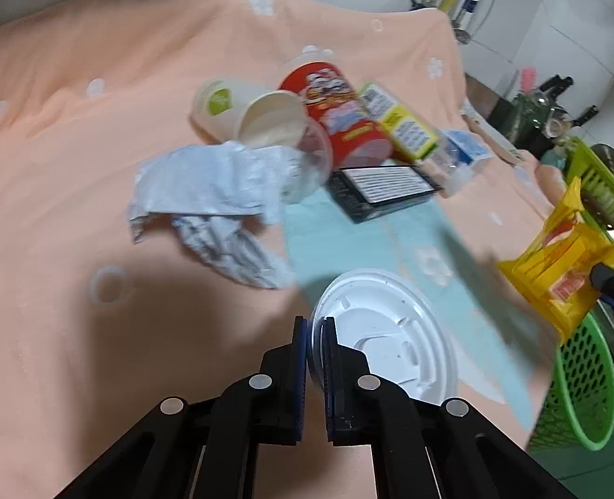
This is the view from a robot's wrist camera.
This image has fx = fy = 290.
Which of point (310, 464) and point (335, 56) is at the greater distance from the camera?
Point (335, 56) is the farther one.
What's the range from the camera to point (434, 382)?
Roughly 13.3 centimeters from the viewpoint.
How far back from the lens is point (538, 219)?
Approximately 35.0 centimeters.
